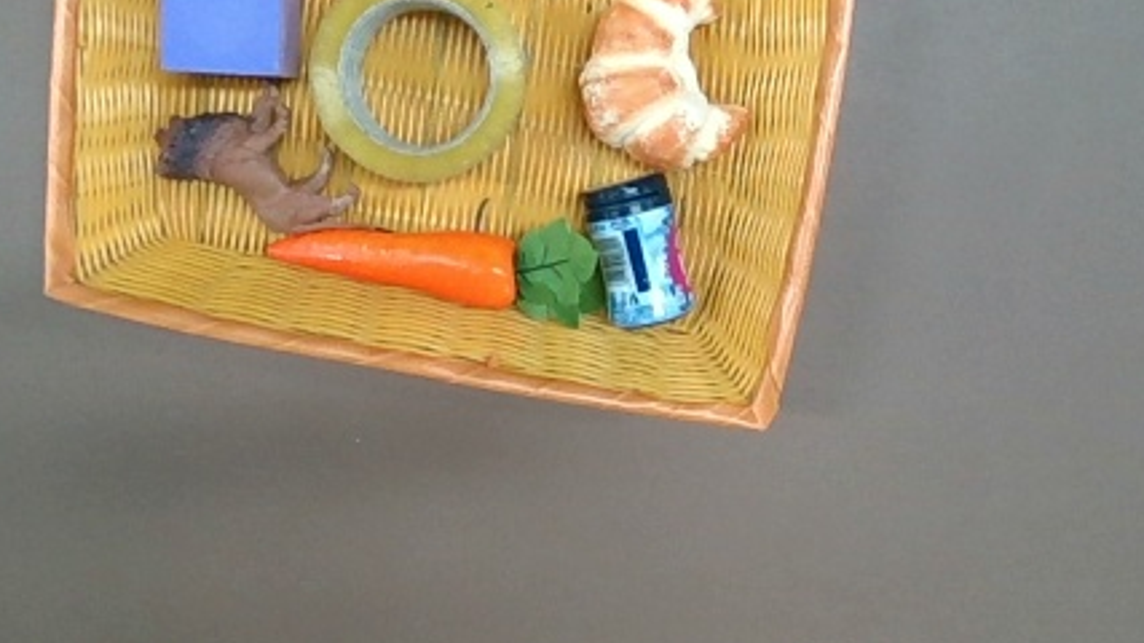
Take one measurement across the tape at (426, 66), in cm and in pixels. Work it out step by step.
True span: about 11.4 cm
Edges: (323, 119), (512, 24)
Span in the image = sqrt((512 - 323)^2 + (119 - 24)^2) = 212 px
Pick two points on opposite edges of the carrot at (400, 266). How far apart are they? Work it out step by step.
True span: about 12.9 cm
Edges: (290, 264), (515, 270)
Span in the image = sqrt((515 - 290)^2 + (270 - 264)^2) = 225 px
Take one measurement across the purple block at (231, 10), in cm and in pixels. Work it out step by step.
True span: about 6.7 cm
Edges: (161, 8), (297, 13)
Span in the image = sqrt((297 - 161)^2 + (13 - 8)^2) = 136 px
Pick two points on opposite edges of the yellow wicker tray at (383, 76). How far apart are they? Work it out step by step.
True span: about 39.9 cm
Edges: (56, 16), (831, 158)
Span in the image = sqrt((831 - 56)^2 + (158 - 16)^2) = 788 px
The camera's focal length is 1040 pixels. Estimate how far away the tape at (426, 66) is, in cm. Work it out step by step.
Distance from the camera = focal length * true span / span in the image = 1040 * 11.4 / 212 = 55.9 cm
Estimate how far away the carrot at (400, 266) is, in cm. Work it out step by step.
Distance from the camera = focal length * true span / span in the image = 1040 * 12.9 / 225 = 59.6 cm
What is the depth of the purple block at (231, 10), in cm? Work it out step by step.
Distance from the camera = focal length * true span / span in the image = 1040 * 6.7 / 136 = 51.2 cm
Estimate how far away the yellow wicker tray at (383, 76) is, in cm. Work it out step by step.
Distance from the camera = focal length * true span / span in the image = 1040 * 39.9 / 788 = 52.7 cm
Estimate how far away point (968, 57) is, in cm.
58.7
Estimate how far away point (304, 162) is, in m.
0.590
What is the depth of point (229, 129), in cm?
56.7
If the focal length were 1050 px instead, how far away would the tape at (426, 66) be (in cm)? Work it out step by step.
Distance from the camera = focal length * true span / span in the image = 1050 * 11.4 / 212 = 56.5 cm
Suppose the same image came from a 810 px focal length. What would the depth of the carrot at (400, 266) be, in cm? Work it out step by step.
Distance from the camera = focal length * true span / span in the image = 810 * 12.9 / 225 = 46.4 cm
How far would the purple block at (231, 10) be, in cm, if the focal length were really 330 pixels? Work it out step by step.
Distance from the camera = focal length * true span / span in the image = 330 * 6.7 / 136 = 16.3 cm
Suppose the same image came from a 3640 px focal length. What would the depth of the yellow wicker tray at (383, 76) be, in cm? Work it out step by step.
Distance from the camera = focal length * true span / span in the image = 3640 * 39.9 / 788 = 184.3 cm
